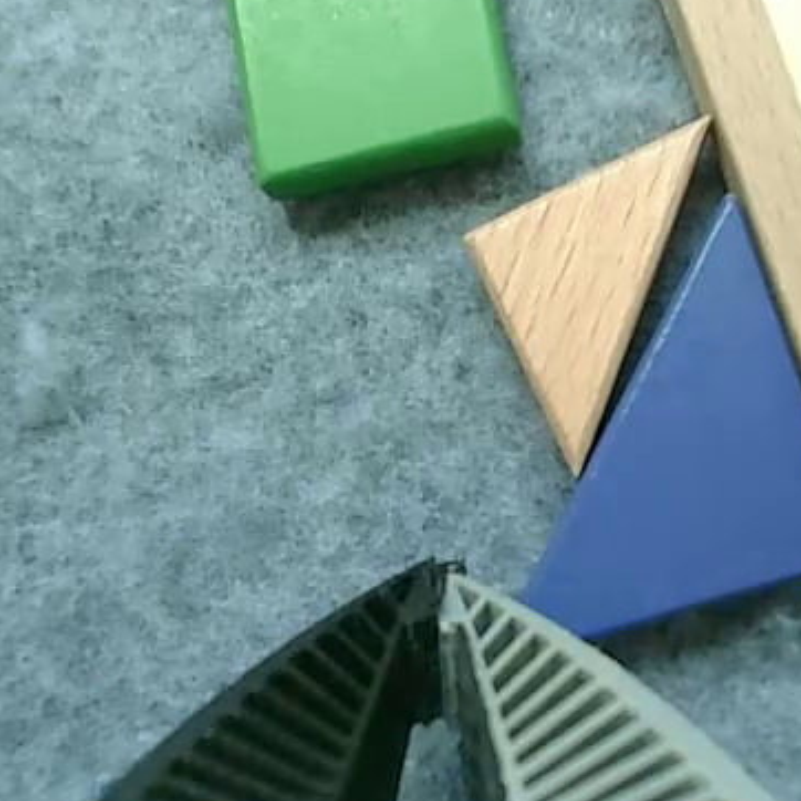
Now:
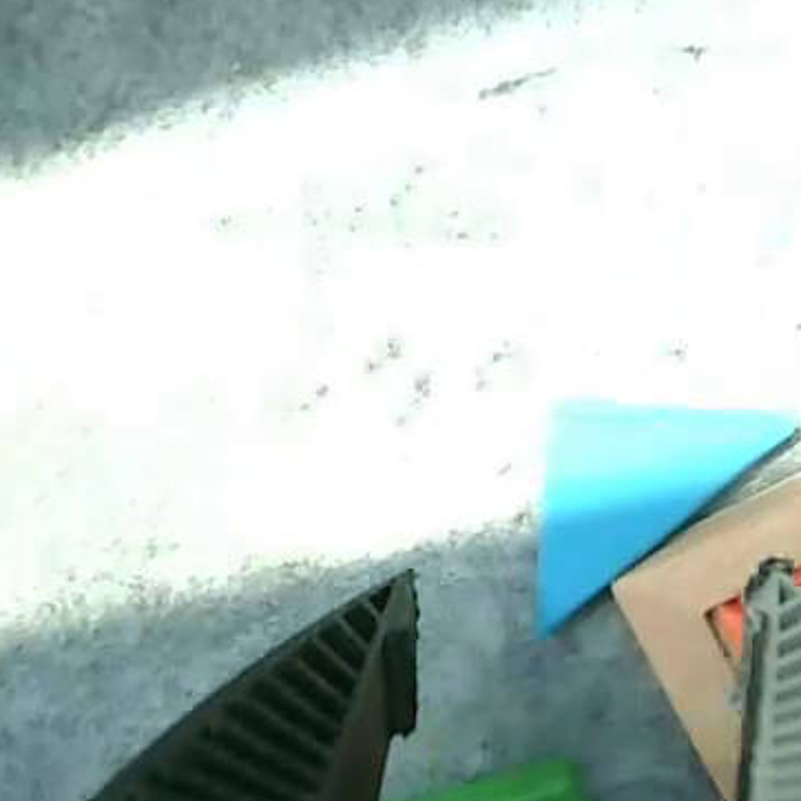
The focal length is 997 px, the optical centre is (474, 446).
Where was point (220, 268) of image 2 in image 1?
out of view
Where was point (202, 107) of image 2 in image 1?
out of view
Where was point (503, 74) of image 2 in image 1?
out of view
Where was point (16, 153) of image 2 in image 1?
out of view
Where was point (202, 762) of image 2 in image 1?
on the gripper
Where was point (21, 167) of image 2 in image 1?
out of view
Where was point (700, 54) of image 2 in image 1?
out of view
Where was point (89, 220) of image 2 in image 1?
out of view
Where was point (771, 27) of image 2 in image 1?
out of view
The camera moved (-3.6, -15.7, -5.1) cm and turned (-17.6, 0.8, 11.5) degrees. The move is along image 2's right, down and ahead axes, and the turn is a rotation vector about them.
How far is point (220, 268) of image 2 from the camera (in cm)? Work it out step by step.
Match in image 1: out of view, so can't triangulate
Estimated depth ≈ 14.5 cm
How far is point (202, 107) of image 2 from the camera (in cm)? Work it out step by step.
Match in image 1: out of view, so can't triangulate
Estimated depth ≈ 13.9 cm
